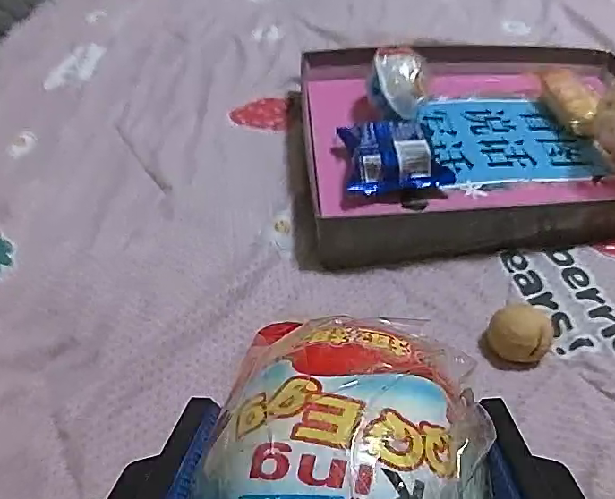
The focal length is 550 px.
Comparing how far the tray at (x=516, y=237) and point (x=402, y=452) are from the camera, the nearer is point (x=402, y=452).
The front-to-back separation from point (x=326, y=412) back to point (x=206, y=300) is 218 millimetres.
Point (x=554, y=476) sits 86 millimetres from the camera.
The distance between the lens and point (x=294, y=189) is 375 millimetres.
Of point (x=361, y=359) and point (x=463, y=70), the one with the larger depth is point (x=463, y=70).
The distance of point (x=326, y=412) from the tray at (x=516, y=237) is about 273 millimetres.
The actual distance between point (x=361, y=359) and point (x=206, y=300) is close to 218 millimetres.
